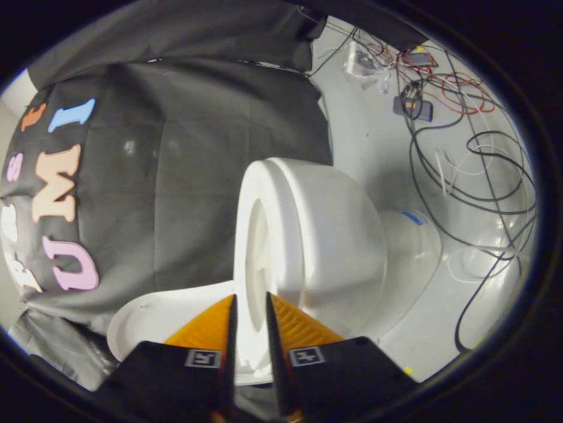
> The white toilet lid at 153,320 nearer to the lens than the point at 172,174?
Yes.
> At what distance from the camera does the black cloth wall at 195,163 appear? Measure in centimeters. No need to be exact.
63 cm.
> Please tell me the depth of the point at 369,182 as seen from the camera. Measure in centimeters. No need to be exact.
48 cm.
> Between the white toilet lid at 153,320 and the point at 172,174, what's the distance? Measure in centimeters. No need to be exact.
54 cm.
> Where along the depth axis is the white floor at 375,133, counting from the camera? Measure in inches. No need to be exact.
17 in.
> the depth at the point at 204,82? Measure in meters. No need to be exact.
0.61 m.
